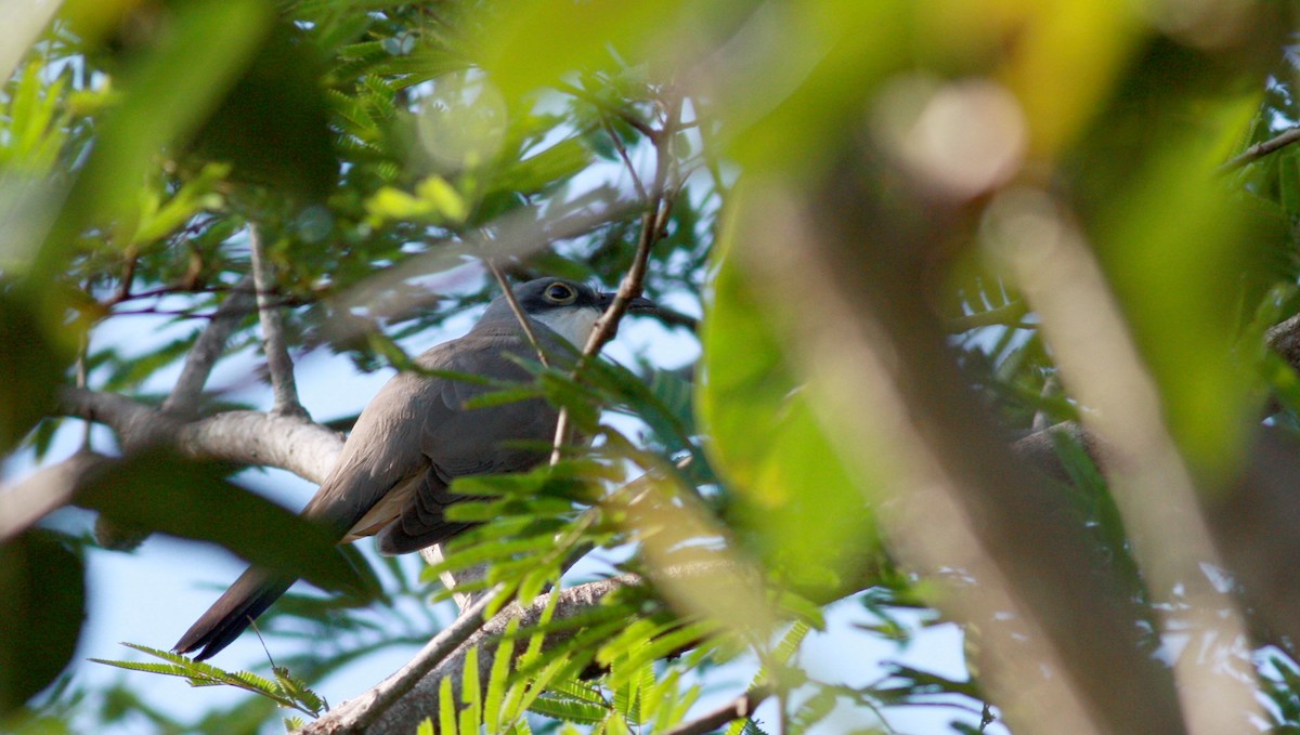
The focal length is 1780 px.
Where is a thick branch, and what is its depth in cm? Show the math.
Location: (215, 433)
Opposite edges: (59, 407), (337, 454)
Size in the image = sqrt((337 - 59)^2 + (454 - 407)^2) = 282 px
Physical size ≈ 12.1 cm
Distance from the camera = focal length * physical size / size in the image = 1780 * 12.1 / 282 = 76.4 cm
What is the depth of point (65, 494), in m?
0.320
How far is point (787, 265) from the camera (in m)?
0.295
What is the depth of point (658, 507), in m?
0.412
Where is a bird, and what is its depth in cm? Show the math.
Location: (430, 442)
Opposite edges: (196, 656), (594, 290)
Size in the image = sqrt((594 - 196)^2 + (656 - 290)^2) = 541 px
Physical size ≈ 22.9 cm
Distance from the camera = focal length * physical size / size in the image = 1780 * 22.9 / 541 = 75.3 cm
